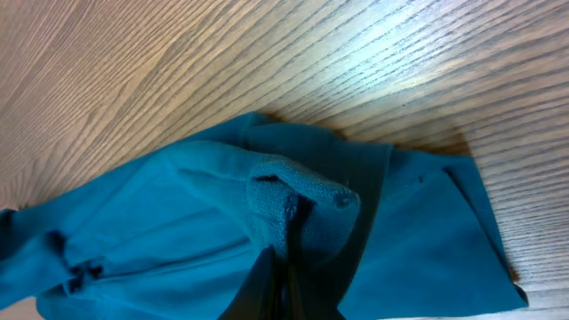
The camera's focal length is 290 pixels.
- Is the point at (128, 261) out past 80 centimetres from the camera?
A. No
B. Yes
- A
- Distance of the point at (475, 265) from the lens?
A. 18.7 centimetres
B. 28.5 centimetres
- A
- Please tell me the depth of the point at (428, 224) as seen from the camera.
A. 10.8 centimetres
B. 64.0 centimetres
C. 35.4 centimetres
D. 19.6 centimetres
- D
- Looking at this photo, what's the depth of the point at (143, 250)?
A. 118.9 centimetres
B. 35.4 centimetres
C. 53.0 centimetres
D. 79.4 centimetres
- B
